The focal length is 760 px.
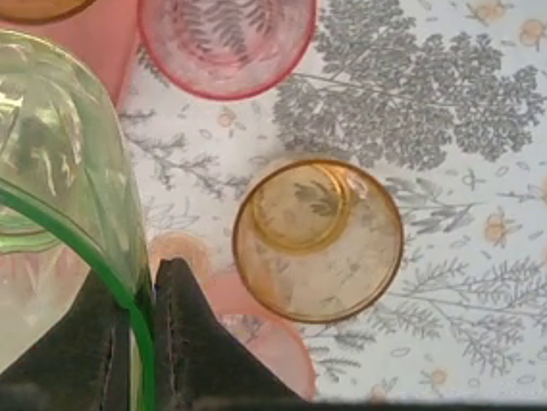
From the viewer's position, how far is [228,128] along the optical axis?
453 mm

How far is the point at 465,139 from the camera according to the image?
1.529ft

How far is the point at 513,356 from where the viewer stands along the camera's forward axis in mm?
500

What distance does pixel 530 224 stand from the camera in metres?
0.481

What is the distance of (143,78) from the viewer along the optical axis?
17.39 inches

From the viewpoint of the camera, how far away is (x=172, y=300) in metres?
0.114

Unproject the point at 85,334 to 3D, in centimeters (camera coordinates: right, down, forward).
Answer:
(-2.5, 1.7, 9.8)

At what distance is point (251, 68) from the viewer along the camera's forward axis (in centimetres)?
42.6

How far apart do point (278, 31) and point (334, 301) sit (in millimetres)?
149

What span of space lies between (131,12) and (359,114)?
0.146m

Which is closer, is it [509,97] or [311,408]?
[311,408]

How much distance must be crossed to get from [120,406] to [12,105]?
0.324ft

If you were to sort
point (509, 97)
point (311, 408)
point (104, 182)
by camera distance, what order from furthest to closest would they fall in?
point (509, 97)
point (104, 182)
point (311, 408)

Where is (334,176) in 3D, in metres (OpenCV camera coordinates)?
(0.035, -0.018, 0.460)

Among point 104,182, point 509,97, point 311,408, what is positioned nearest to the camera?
point 311,408

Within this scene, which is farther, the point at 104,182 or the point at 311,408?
the point at 104,182

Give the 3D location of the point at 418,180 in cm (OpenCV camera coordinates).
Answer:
(8.5, -1.5, 47.0)

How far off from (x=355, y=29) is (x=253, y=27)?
0.059 m

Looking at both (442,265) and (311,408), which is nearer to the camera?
(311,408)

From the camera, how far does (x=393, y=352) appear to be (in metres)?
0.494

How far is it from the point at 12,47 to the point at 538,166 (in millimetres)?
364

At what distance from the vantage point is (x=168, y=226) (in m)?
0.464

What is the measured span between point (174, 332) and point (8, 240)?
3.92 inches
